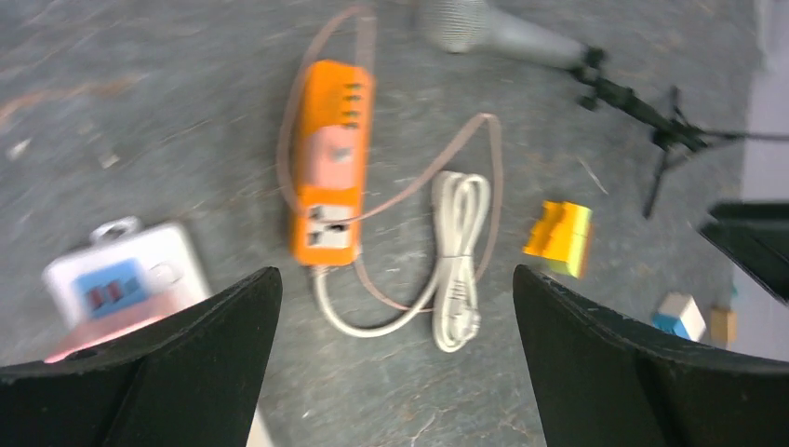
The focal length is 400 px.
(1) In the camera's view, would moving the gripper a little to the left bring it sideways nearer to the orange USB hub?
Solution: yes
(2) If the camera moved only as far as the orange USB hub is away, would it still fall short of the yellow cube adapter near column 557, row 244?
Solution: yes
(3) Which would survive longer if the image were gradually cropped from the right: the orange USB hub or the yellow cube adapter?
Solution: the orange USB hub
(4) Would a small move of the gripper to the camera's right take it farther from the yellow cube adapter?
Solution: no
(5) If this picture were rotated 90 degrees clockwise, which of the yellow cube adapter or the orange USB hub would be further left?
Solution: the yellow cube adapter
(6) Treating the picture as a map oriented with south at the top, which is further south: the orange USB hub or the yellow cube adapter?
Solution: the orange USB hub
